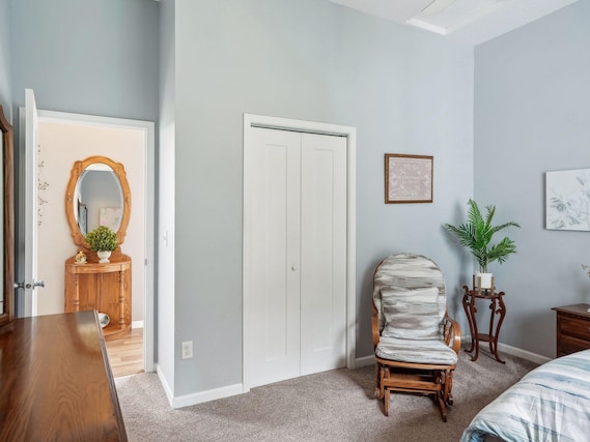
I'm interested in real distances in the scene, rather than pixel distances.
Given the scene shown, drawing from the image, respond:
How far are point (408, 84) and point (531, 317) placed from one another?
246 cm

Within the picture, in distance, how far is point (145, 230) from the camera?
3.23m

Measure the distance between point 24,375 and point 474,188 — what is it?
4049 millimetres

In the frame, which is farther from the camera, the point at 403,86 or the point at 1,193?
the point at 403,86

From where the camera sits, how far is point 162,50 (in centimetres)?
305

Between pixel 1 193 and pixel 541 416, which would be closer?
pixel 541 416

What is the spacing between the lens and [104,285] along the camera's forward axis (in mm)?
4274

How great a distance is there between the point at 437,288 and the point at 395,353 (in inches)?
31.8

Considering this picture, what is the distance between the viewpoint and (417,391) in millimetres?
2625

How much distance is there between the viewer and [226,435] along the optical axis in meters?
2.31

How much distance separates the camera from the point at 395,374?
279 centimetres

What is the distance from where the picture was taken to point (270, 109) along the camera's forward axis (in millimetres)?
2939

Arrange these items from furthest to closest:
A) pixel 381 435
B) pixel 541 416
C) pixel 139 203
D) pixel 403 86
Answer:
pixel 139 203 > pixel 403 86 > pixel 381 435 > pixel 541 416

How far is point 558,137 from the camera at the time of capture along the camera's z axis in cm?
331

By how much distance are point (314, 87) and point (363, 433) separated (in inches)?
99.6

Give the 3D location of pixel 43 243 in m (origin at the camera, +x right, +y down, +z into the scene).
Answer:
(-2.73, 0.25, 4.17)

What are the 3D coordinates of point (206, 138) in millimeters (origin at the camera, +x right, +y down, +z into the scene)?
(-623, -587, 2709)

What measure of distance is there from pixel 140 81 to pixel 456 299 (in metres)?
3.60

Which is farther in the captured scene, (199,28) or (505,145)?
(505,145)

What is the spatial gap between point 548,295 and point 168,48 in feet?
12.4

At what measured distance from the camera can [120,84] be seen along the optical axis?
306 centimetres

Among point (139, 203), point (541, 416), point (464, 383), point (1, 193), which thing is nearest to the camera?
point (541, 416)

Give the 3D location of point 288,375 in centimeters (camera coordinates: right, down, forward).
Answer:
(-5, 125, 310)
